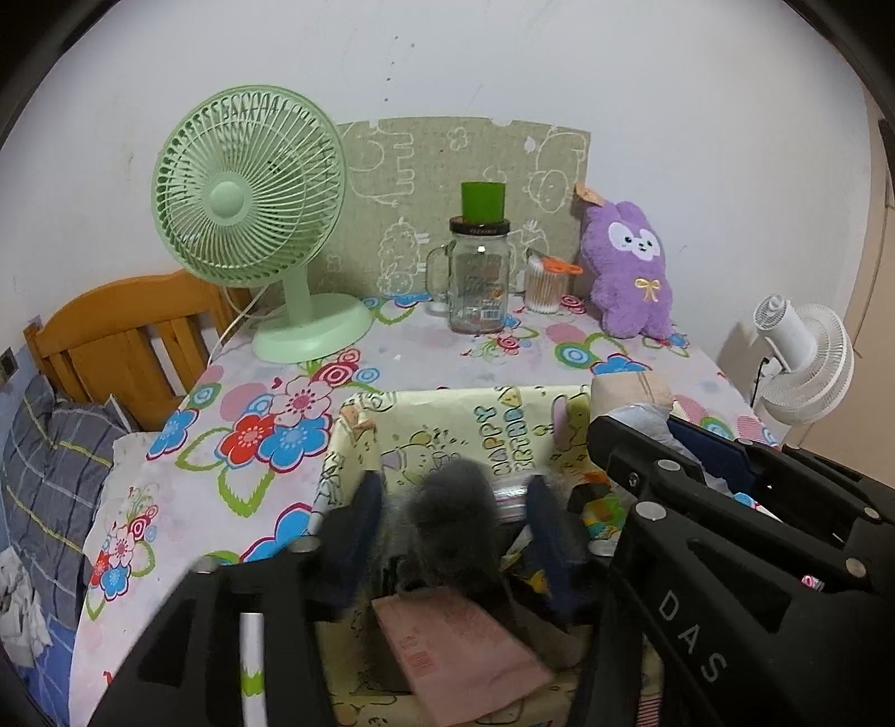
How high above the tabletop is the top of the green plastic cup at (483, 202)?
181 millimeters
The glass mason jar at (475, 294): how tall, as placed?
130 millimeters
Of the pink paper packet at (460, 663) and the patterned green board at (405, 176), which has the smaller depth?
The pink paper packet
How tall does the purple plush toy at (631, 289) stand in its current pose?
156 millimeters
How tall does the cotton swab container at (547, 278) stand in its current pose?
79 millimeters
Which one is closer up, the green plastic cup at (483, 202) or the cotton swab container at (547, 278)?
The green plastic cup
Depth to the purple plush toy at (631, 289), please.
399 millimeters
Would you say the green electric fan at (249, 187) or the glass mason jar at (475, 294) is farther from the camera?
The glass mason jar
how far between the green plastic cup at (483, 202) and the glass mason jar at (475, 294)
110 millimeters
